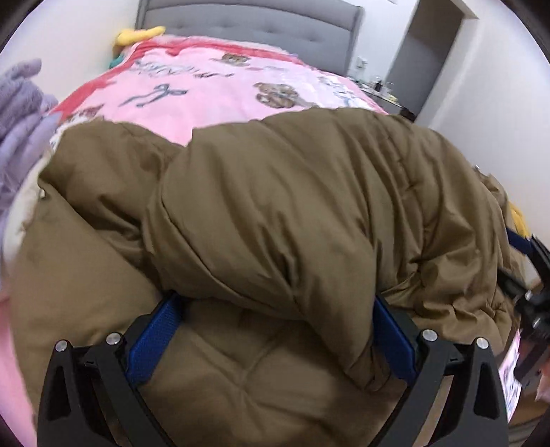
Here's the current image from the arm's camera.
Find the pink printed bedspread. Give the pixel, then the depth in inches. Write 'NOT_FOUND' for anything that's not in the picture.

column 212, row 86, 19.8 inches

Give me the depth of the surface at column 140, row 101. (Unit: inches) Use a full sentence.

The surface at column 140, row 101 appears at a camera distance of 15.2 inches.

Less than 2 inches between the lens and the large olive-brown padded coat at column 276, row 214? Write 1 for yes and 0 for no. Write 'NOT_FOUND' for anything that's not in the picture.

0

